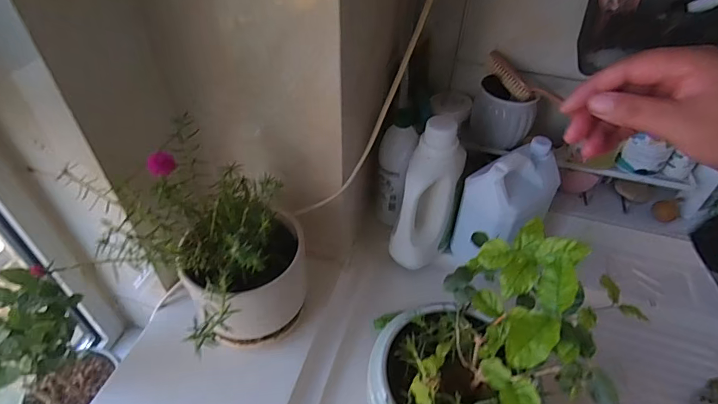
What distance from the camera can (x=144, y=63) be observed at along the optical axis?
537 millimetres

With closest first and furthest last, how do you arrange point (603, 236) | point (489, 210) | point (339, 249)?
point (489, 210), point (339, 249), point (603, 236)

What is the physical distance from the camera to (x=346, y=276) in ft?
2.414

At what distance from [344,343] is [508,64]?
543 mm

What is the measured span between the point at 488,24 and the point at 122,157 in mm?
611

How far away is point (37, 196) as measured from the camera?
592 millimetres

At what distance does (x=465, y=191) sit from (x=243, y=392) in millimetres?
443

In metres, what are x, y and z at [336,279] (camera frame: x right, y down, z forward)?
(-0.038, 0.129, 0.727)

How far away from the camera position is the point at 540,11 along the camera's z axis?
688 mm

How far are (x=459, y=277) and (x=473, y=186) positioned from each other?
0.308 meters

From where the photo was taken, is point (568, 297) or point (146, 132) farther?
point (146, 132)

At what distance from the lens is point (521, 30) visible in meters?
0.720

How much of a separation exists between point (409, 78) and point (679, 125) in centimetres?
51.5

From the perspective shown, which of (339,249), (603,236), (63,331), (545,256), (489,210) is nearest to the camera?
(545,256)

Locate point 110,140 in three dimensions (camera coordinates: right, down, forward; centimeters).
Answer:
(-29.6, -7.3, 51.8)

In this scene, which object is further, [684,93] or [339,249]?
[339,249]

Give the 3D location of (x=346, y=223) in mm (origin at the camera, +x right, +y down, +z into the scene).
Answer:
(-22, 36, 732)

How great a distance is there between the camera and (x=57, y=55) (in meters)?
0.434

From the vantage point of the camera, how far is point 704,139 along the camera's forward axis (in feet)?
0.910

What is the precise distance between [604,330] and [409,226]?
1.125ft

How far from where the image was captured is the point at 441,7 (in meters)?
0.767

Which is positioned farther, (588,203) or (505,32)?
(588,203)

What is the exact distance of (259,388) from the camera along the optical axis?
2.019ft
